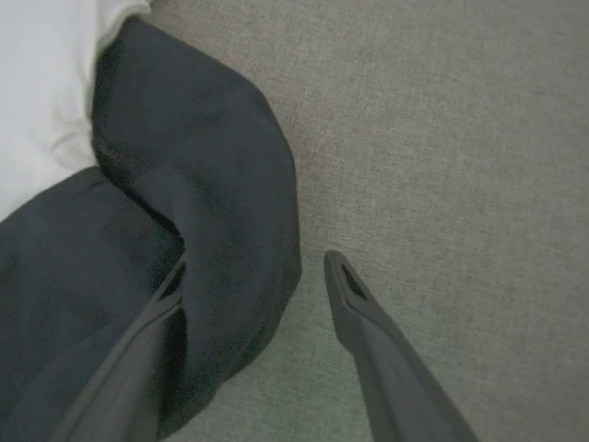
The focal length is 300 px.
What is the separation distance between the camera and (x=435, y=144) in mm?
147

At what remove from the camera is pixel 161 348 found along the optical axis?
0.230 ft

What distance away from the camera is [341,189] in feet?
0.448

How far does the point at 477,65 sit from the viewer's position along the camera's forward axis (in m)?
0.161

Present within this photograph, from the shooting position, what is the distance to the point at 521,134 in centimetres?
15.4

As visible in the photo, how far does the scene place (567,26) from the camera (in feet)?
0.593

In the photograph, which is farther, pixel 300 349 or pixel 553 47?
pixel 553 47

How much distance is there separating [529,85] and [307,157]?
12.5cm

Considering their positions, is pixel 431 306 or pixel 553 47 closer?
pixel 431 306

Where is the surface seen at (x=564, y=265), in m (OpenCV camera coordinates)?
(0.120, 0.020, 0.143)

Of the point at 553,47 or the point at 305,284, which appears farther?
the point at 553,47

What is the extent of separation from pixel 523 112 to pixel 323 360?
15.4 centimetres

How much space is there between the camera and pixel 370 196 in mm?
137

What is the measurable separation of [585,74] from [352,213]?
0.158 meters

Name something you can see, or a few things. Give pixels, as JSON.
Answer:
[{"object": "garment", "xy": [205, 153]}]

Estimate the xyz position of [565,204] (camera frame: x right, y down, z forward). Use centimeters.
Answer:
(12.6, -0.8, 15.0)

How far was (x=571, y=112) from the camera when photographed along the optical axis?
0.163m

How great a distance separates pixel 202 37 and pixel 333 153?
0.089 m
